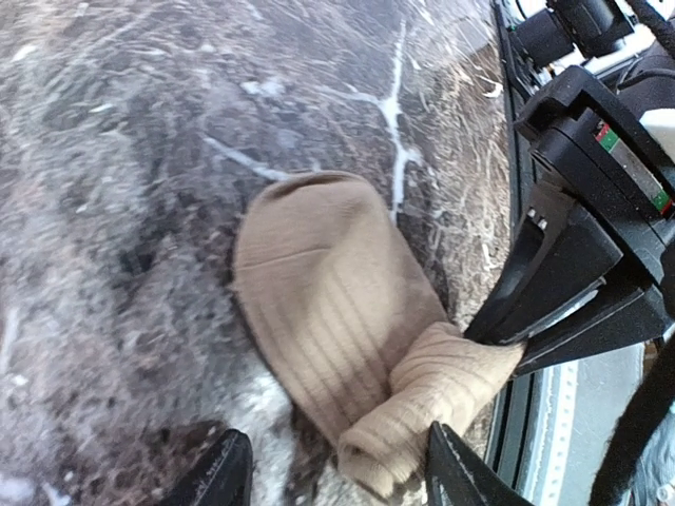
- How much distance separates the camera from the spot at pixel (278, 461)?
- The depth is 0.101 metres.
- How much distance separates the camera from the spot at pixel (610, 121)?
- The depth is 0.064 metres.
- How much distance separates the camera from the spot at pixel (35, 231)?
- The depth is 0.077 metres.
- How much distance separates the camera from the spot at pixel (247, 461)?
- The depth is 0.093 metres.
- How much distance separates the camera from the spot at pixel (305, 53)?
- The depth is 0.149 metres.
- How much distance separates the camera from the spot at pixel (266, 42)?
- The depth is 0.138 metres.
